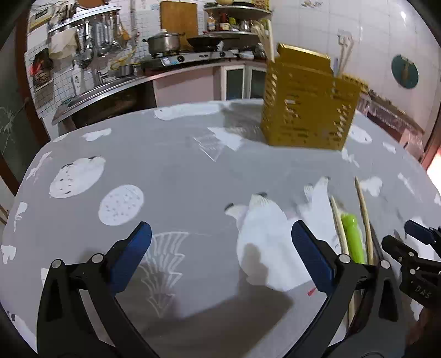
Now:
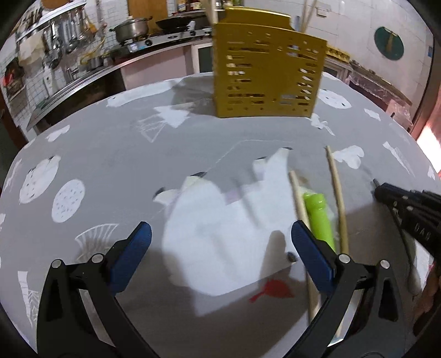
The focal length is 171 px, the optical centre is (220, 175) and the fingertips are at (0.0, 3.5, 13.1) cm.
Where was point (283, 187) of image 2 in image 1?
[326, 208]
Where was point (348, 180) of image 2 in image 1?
[371, 205]
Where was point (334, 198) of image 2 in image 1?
[362, 218]
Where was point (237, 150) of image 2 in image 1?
[289, 176]
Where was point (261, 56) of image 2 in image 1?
[310, 96]
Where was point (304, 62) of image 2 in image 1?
[342, 104]
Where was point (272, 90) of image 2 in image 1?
[314, 126]
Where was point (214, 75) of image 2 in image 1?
[263, 107]
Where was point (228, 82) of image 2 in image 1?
[280, 117]
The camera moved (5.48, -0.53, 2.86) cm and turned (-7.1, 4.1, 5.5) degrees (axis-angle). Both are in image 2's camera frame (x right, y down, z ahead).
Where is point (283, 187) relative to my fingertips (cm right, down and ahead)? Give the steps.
Same point in image 1: (326, 208)
Lens distortion: too large to triangulate
Depth by eye ≈ 15.2 cm
Right of the camera ≈ 5.9 cm
Down from the camera ≈ 1.1 cm
From the fingertips = (right, down, depth) - fingertips = (5.9, 1.1, 15.2) - (0.0, 3.5, 13.1) = (5.9, -2.4, 2.1) cm
Is that point where the fingertips would close? no
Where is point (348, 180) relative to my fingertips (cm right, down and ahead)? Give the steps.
Same point in image 1: (371, 205)
Lens distortion: too large to triangulate
Depth by eye ≈ 15.5 cm
Right of the camera ≈ 14.7 cm
Down from the camera ≈ 0.6 cm
From the fingertips = (right, down, depth) - fingertips = (14.7, 0.6, 15.5) - (0.0, 3.5, 13.1) = (14.7, -2.9, 2.4) cm
Is that point where the fingertips would close? no
